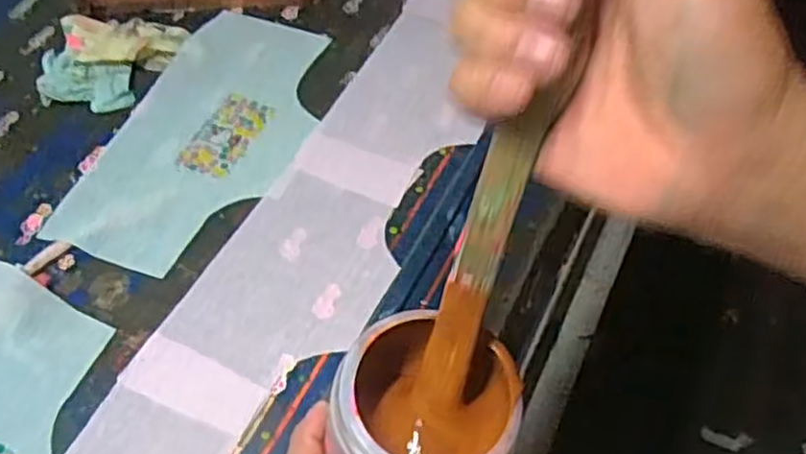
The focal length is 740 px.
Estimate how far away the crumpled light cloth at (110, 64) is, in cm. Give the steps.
Endpoints: (42, 55), (175, 55)
Real size: about 12.5 cm
Apparent size = 175 - 42 = 133 px
Distance from the camera = focal length * real size / apparent size = 740 * 12.5 / 133 = 69.5 cm
